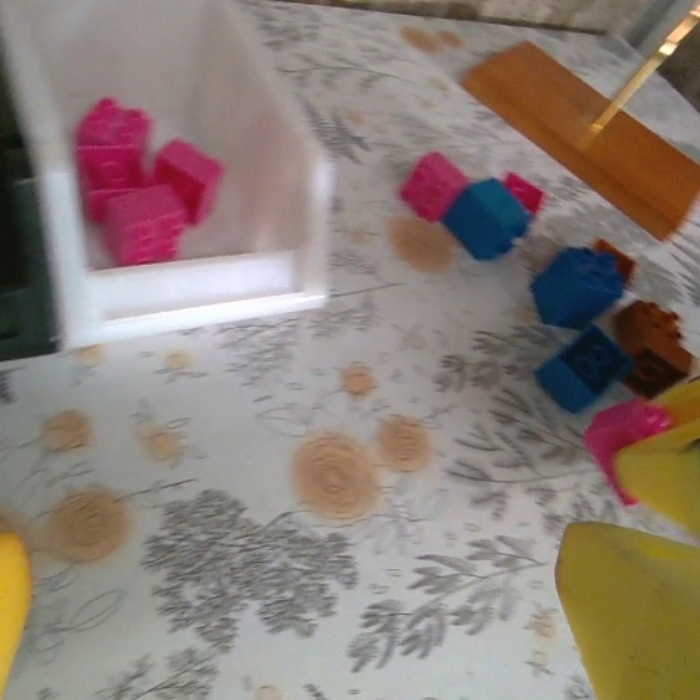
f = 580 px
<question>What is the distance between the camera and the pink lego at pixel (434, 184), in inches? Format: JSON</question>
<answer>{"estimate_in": 14.1}</answer>
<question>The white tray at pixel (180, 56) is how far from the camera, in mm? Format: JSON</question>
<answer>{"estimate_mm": 326}</answer>
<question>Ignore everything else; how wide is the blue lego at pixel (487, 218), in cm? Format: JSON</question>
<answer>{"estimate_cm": 4.7}</answer>
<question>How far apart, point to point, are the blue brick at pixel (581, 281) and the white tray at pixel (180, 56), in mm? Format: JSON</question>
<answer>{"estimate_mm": 265}</answer>
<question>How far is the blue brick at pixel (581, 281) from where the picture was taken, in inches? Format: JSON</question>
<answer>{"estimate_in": 13.0}</answer>
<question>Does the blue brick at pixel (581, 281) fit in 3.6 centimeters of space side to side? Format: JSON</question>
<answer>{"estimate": false}</answer>
